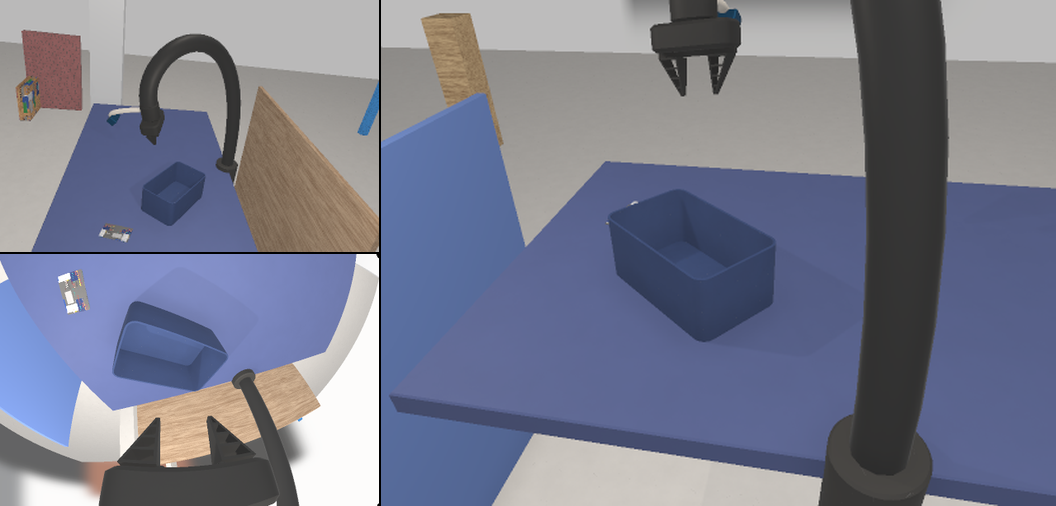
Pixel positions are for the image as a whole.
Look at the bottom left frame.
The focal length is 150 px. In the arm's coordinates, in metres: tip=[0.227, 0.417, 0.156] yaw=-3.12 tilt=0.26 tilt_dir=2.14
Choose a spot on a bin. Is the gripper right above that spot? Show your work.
Bin: at (166, 350)
Where the gripper would land: (163, 330)
Offset right in the picture ~ 0.011 m
Offset up in the picture ~ -0.105 m
Picture right, in the arm's axes = (cos(yaw), sin(yaw)) = (cos(-3.12), sin(-3.12)) = (-1.000, -0.022)
Picture up, in the arm's axes = (-sin(yaw), cos(yaw)) = (0.022, -1.000)
Move = offset right * picture right + offset up * picture up = 0.011 * (-1.000, -0.022) + (-0.105) * (0.022, -1.000) = (-0.013, 0.105) m
Goal = tip + move = (0.227, 0.417) + (-0.013, 0.105) = (0.214, 0.522) m
Distance to move = sqrt((-0.013)**2 + 0.105**2) = 0.106 m
Lined up (within 0.02 m)? 0.106 >= 0.02, so no
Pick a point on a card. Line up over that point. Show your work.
Card: at (73, 292)
Where the gripper would land: (163, 330)
Offset right in the picture ~ -0.161 m
Offset up in the picture ~ 0.069 m
Picture right, in the arm's axes = (cos(yaw), sin(yaw)) = (cos(-3.12), sin(-3.12)) = (-1.000, -0.022)
Picture up, in the arm's axes = (-sin(yaw), cos(yaw)) = (0.022, -1.000)
Move = offset right * picture right + offset up * picture up = -0.161 * (-1.000, -0.022) + 0.069 * (0.022, -1.000) = (0.163, -0.065) m
Goal = tip + move = (0.227, 0.417) + (0.163, -0.065) = (0.390, 0.352) m
Distance to move = sqrt(0.163**2 + (-0.065)**2) = 0.175 m
Lined up before moving (within 0.02 m)? 0.175 >= 0.02, so no
